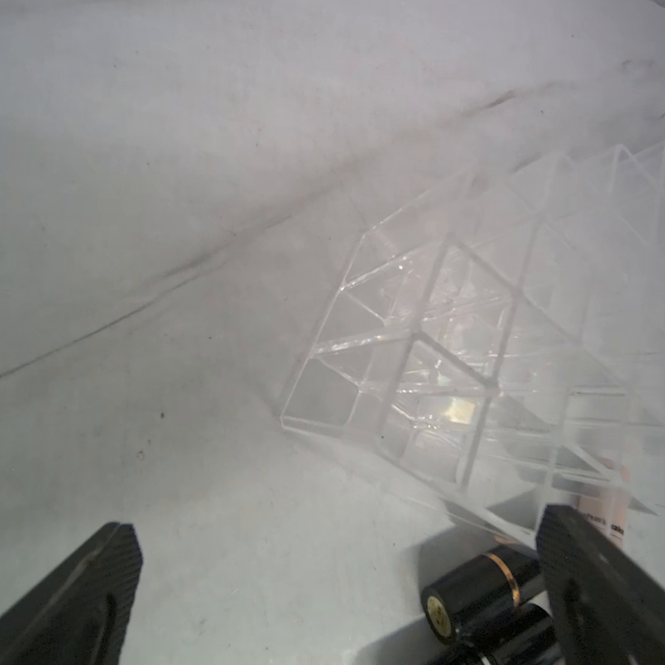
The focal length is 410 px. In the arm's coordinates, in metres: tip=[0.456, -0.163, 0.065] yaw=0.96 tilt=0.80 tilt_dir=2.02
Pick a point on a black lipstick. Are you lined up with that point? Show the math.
Black lipstick: at (480, 587)
Going straight down, the gripper lands at: (251, 493)
Offset right in the image ≈ 0.086 m
Offset up in the image ≈ -0.035 m
Image right, in the arm's axes = (cos(yaw), sin(yaw)) = (cos(0.96), sin(0.96)) = (0.574, 0.819)
Image up, in the arm's axes = (-sin(yaw), cos(yaw)) = (-0.819, 0.574)
Move = offset right * image right + offset up * image up = 0.086 * (0.574, 0.819) + (-0.035) * (-0.819, 0.574) = (0.078, 0.050) m
Goal = tip + move = (0.456, -0.163) + (0.078, 0.050) = (0.534, -0.113) m
Length of the move = sqrt(0.078^2 + 0.050^2) = 0.093 m
Lined up (within 0.02 m)? 0.093 >= 0.02, so no
